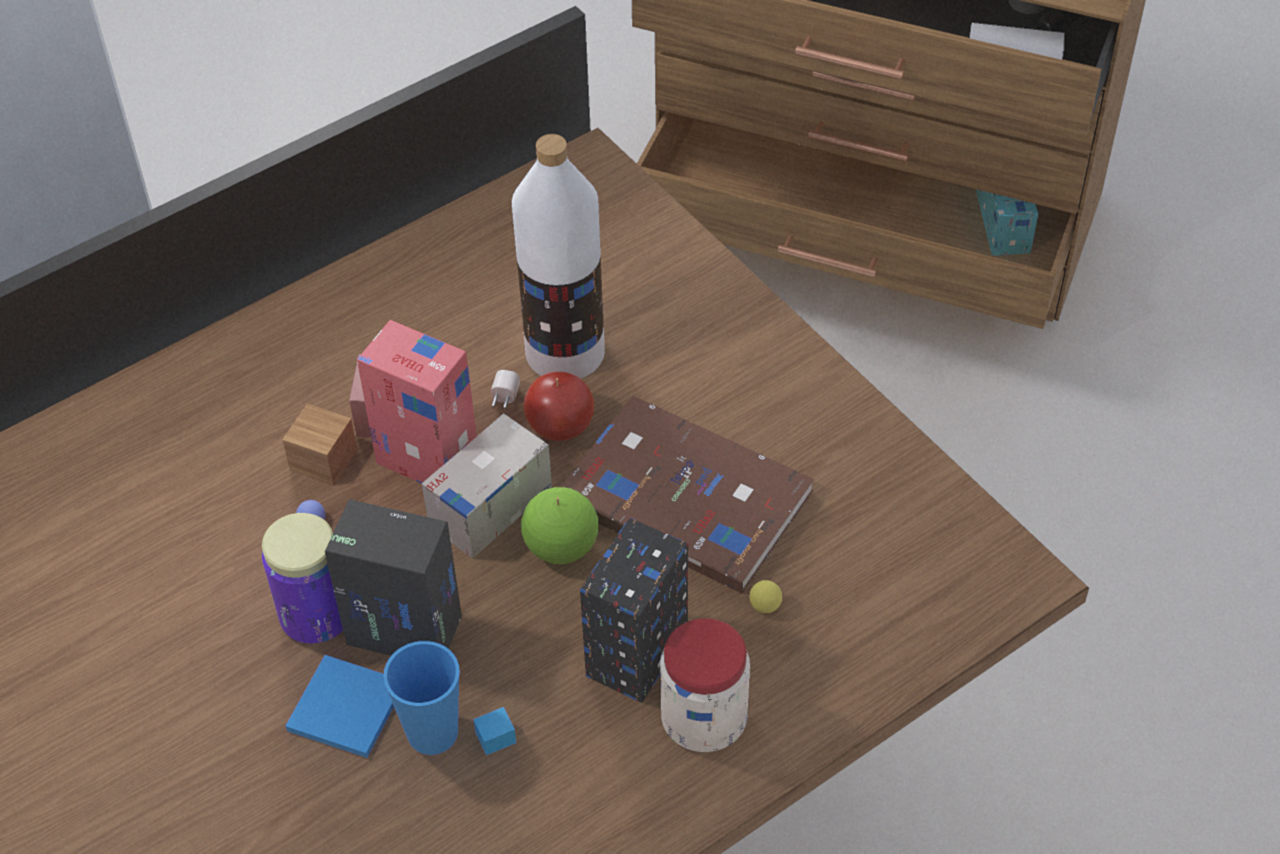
does the ball located at (765, 596) exceed 0.9 metres in distance from the camera
Reply YES or NO.
YES.

I'm wondering how far the bottle located at (559, 264) is from the ball located at (765, 596).
0.4 metres.

What distance separates the tile located at (343, 707) from the camera?
1.9 metres.

Estimate depth: the bottle located at (559, 264).
2.1 metres.

